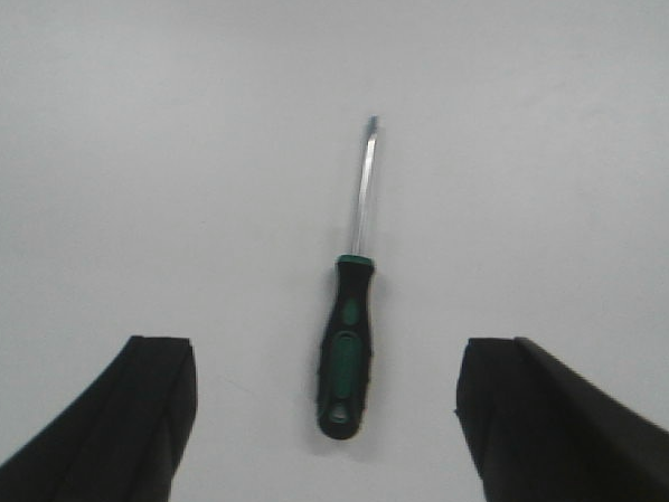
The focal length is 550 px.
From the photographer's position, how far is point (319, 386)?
1.105 ft

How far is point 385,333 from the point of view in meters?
0.364

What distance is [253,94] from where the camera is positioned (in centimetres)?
40.1

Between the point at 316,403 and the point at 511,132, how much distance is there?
0.228 m

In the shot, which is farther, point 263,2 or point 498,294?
point 263,2

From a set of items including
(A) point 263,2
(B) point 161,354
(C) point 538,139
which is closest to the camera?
(B) point 161,354

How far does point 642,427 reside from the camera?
0.263 ft

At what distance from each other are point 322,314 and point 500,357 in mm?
266

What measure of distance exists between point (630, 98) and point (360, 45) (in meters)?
0.194

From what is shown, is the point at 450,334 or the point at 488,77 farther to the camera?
the point at 488,77

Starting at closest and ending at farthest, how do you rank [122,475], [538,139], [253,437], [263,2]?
[122,475]
[253,437]
[538,139]
[263,2]

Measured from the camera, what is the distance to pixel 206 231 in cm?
38.2

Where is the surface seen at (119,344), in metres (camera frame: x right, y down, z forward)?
(-0.141, 0.062, 0.368)

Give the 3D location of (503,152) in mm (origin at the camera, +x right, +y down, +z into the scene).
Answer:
(118, -69, 386)

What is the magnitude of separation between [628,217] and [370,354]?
196 millimetres

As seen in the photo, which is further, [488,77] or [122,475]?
[488,77]

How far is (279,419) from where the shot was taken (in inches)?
13.99

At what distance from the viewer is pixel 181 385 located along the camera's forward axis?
0.103 meters

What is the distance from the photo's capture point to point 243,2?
0.417 m

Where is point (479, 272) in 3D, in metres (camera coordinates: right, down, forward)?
(0.096, 0.014, 0.369)

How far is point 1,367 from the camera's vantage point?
36.7 cm

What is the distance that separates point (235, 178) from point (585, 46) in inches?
10.61
